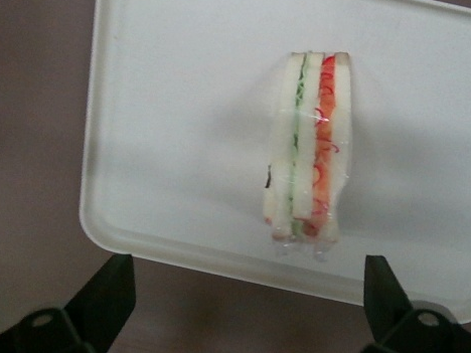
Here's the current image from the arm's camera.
TCP to the sandwich along tool axis: 104mm.
alignment offset from the tool axis to the sandwich: Right: 31mm, up: 23mm.
gripper lateral delta to the tray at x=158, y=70: Left: 87mm.
